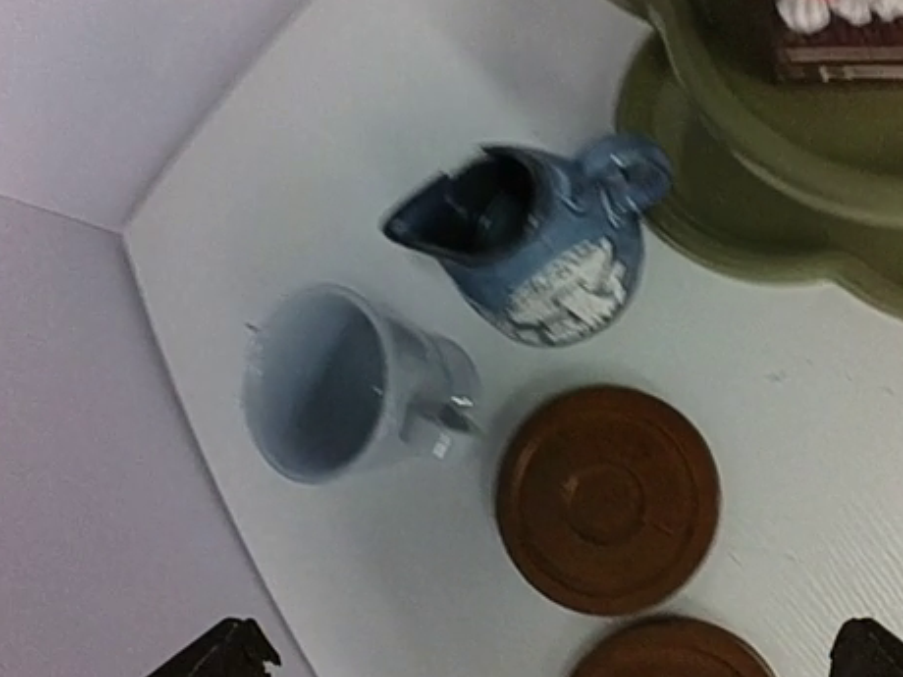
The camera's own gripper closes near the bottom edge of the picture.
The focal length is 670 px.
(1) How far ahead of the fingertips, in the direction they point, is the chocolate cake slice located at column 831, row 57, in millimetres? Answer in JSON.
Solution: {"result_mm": 124}
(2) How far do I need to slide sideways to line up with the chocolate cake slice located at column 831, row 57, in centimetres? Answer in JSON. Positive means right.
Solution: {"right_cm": 7.9}
